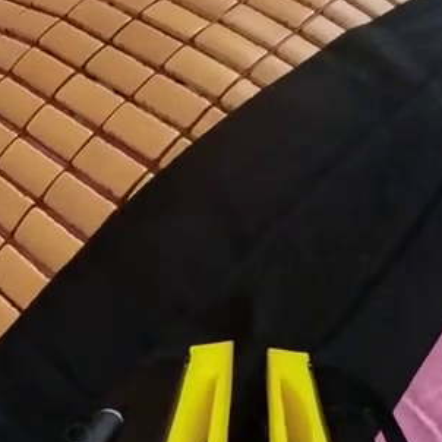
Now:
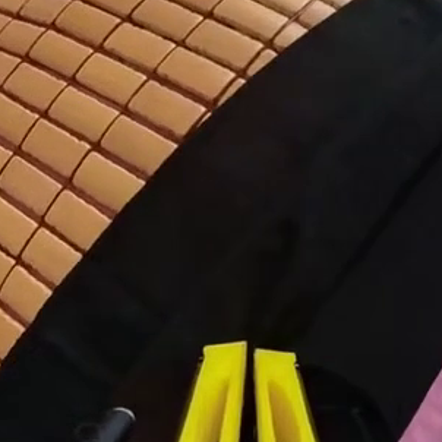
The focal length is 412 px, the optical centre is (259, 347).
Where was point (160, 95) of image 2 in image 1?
[103, 152]
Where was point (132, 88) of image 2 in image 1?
[77, 142]
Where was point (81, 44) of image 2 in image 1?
[34, 93]
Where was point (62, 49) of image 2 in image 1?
[15, 97]
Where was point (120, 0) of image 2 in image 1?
[76, 51]
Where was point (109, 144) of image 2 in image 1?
[50, 200]
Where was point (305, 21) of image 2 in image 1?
[257, 78]
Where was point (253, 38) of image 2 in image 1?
[201, 95]
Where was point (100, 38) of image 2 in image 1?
[53, 88]
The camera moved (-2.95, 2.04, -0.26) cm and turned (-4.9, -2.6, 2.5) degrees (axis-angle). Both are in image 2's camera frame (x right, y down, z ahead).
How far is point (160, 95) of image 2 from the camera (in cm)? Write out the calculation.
Match in image 1: (103, 152)
Lens distortion: too large to triangulate
Depth: about 22.1 cm
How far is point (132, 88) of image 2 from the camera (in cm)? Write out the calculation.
Match in image 1: (77, 142)
Lens distortion: too large to triangulate
Depth: about 22.0 cm
